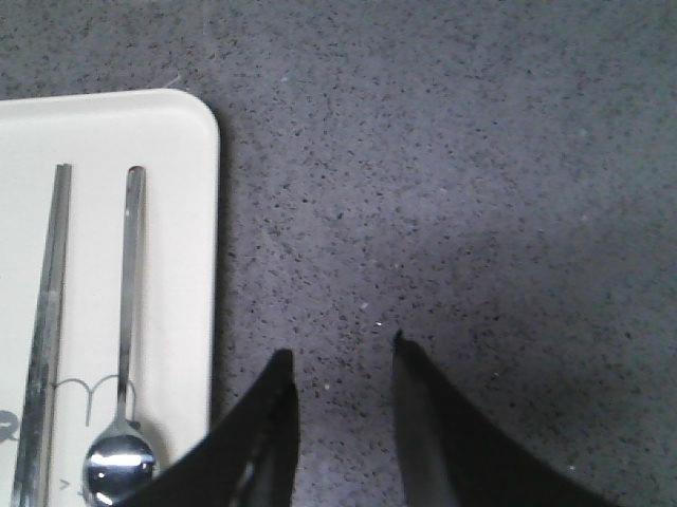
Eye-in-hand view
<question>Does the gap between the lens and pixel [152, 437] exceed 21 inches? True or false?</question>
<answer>false</answer>
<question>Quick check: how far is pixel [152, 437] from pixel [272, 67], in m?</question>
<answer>0.216</answer>
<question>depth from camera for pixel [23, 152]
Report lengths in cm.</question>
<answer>30.4</answer>
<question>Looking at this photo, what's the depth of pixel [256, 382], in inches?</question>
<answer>3.8</answer>
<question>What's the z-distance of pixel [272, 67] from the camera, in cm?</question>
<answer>31.7</answer>
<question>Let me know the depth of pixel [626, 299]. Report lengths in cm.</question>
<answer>26.2</answer>
